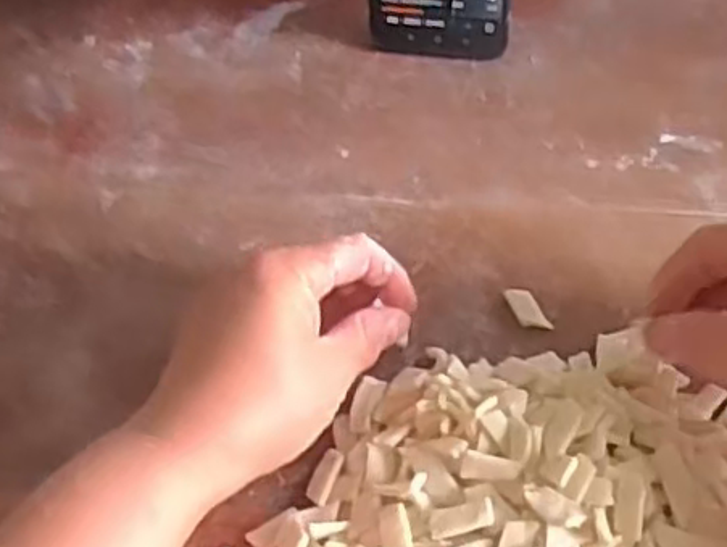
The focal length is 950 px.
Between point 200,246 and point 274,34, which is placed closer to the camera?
point 200,246

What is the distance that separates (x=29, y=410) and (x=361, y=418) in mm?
145

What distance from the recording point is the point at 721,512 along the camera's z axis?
346 mm

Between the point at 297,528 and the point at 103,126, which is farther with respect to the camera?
the point at 103,126

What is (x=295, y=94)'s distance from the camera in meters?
0.54

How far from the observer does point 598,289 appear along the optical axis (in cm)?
43.2

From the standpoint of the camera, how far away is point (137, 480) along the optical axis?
32.9 centimetres

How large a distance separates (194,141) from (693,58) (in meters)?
0.28

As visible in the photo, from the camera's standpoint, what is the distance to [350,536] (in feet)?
1.17

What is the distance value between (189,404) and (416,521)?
0.09 m

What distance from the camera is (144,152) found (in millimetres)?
524

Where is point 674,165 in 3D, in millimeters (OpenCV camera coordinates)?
(161, -56, 476)

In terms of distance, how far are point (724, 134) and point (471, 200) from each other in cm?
14.2

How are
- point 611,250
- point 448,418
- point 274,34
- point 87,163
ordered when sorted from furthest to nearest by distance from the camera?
point 274,34 → point 87,163 → point 611,250 → point 448,418

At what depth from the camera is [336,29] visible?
579 millimetres

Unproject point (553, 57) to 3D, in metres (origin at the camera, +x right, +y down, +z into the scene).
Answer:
(0.111, -0.126, 0.542)

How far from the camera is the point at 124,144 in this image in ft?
1.74

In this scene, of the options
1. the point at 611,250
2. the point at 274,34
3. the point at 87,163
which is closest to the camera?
the point at 611,250

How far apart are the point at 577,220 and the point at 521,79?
0.11m

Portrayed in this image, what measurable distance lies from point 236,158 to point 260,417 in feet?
0.66

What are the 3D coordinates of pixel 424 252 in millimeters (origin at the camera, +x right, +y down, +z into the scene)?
(30, -10, 455)

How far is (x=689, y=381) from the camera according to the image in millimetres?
391

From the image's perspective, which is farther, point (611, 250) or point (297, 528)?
point (611, 250)
